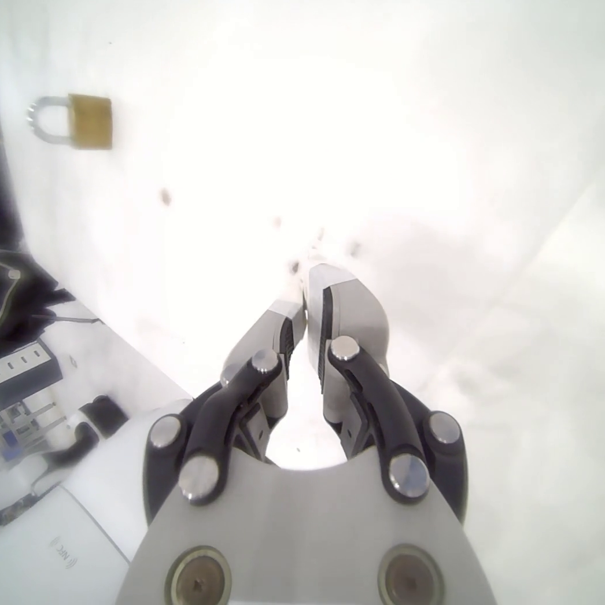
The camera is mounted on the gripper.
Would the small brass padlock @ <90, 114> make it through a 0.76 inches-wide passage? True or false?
False
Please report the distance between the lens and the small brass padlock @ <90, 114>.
22.7 centimetres
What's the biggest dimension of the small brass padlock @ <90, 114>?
6.2 centimetres
